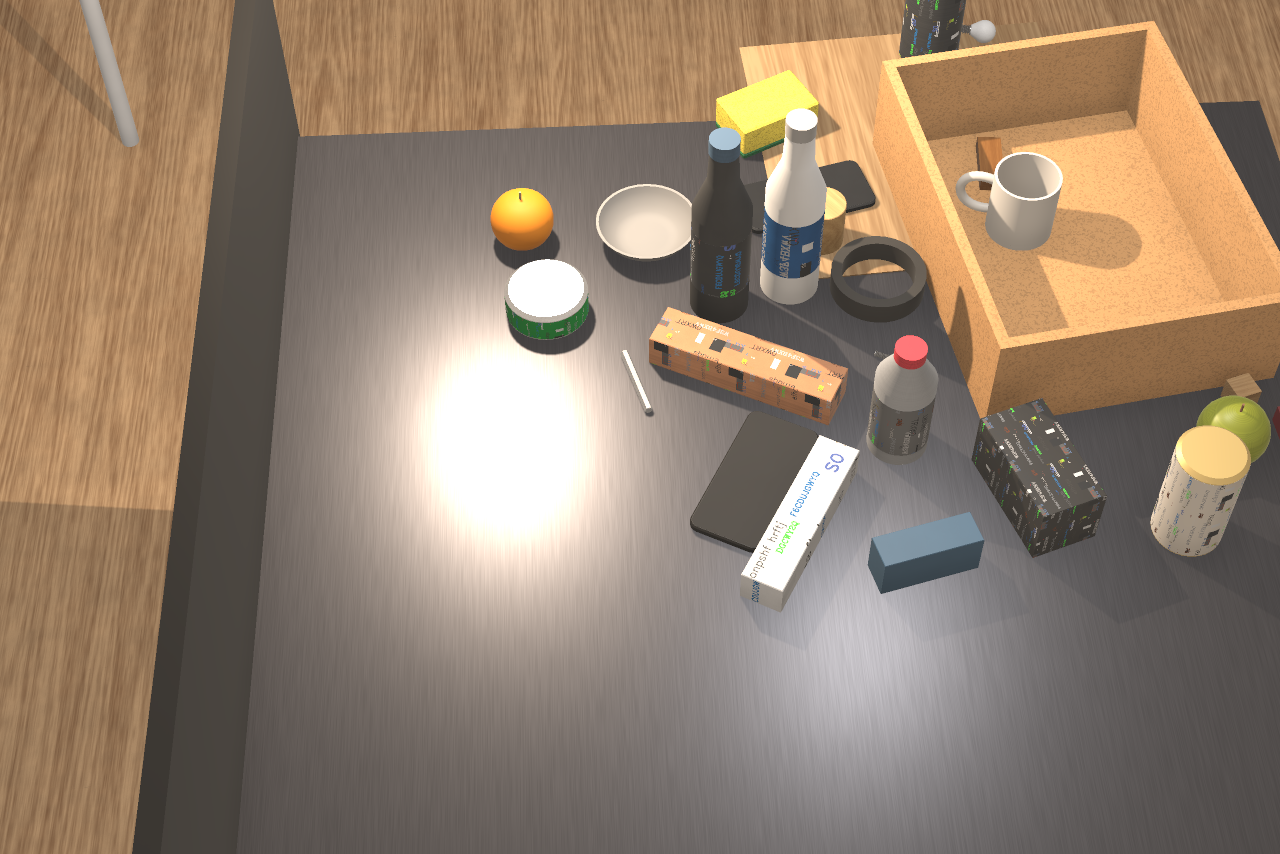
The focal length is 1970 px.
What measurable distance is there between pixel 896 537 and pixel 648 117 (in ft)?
5.349

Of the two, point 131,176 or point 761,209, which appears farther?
point 131,176

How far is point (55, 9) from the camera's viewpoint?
3461 mm

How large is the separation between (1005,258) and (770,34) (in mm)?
1453

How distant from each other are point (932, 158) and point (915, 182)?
45mm

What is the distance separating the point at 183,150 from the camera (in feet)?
10.650

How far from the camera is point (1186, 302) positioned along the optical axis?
6.604ft

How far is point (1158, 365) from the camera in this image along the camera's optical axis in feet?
6.231

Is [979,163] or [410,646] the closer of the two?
[410,646]

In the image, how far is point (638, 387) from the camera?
76.70 inches

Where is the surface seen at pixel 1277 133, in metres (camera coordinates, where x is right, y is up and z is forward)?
(1.051, 0.484, 3.249)

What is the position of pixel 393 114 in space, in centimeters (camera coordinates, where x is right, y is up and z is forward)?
(-41.2, 52.2, 329.3)

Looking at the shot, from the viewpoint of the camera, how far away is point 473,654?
1773 millimetres

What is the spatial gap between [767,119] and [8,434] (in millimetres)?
1356

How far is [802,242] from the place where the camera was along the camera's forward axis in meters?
1.947

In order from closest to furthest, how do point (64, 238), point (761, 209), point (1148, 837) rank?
1. point (1148, 837)
2. point (761, 209)
3. point (64, 238)

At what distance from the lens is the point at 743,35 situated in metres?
3.405
